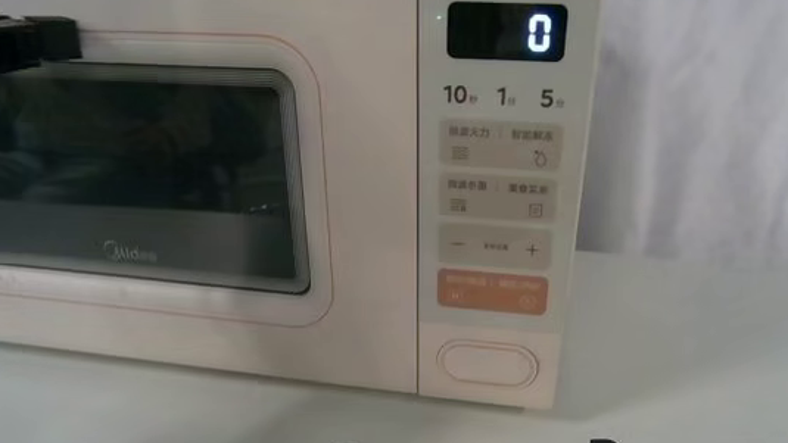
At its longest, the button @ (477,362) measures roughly 56 mm.
